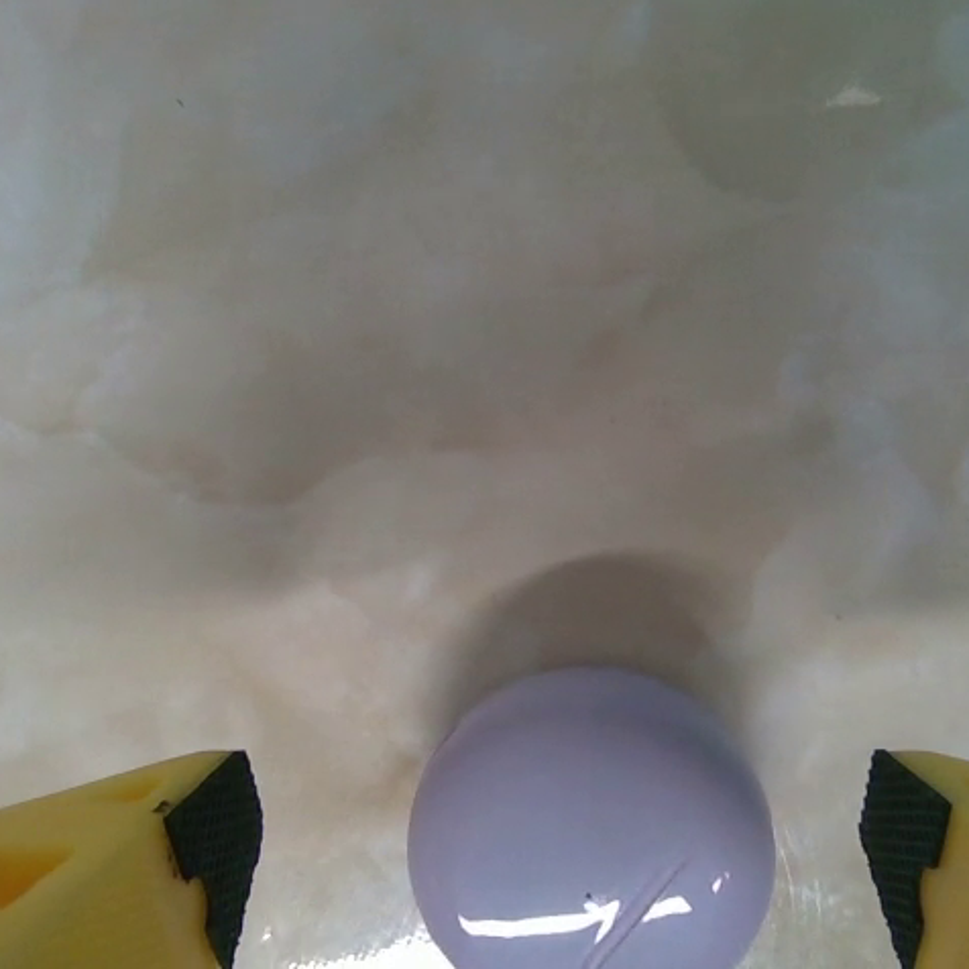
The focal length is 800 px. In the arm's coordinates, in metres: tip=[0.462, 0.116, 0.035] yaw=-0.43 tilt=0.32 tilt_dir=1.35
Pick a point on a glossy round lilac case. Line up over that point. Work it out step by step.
Glossy round lilac case: pixel (589, 817)
Spot straight below the gripper: (566, 767)
Error right in the picture ≈ 0.003 m
Error up in the picture ≈ -0.006 m
Picture right, in the arm's axes = (cos(yaw), sin(yaw)) = (cos(-0.43), sin(-0.43)) = (0.909, -0.417)
Picture up, in the arm's axes = (-sin(yaw), cos(yaw)) = (0.417, 0.909)
Move = error right * picture right + error up * picture up = 0.003 * (0.909, -0.417) + (-0.006) * (0.417, 0.909) = (0.000, -0.007) m
Target = tip + move = (0.462, 0.116) + (0.000, -0.007) = (0.462, 0.109) m
Length of the move = sqrt(0.000^2 + (-0.007)^2) = 0.007 m
Lined up before moving (within 0.02 m)? 0.007 < 0.02, so yes
